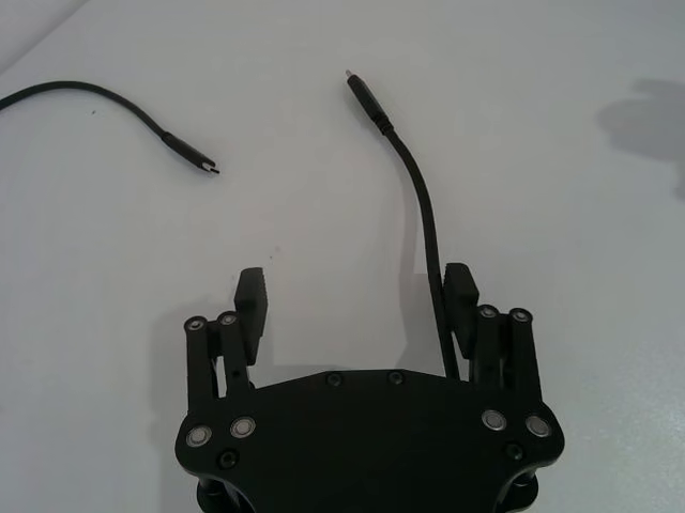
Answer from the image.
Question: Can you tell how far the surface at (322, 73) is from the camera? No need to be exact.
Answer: 0.23 m

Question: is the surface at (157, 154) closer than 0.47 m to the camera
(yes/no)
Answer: Yes

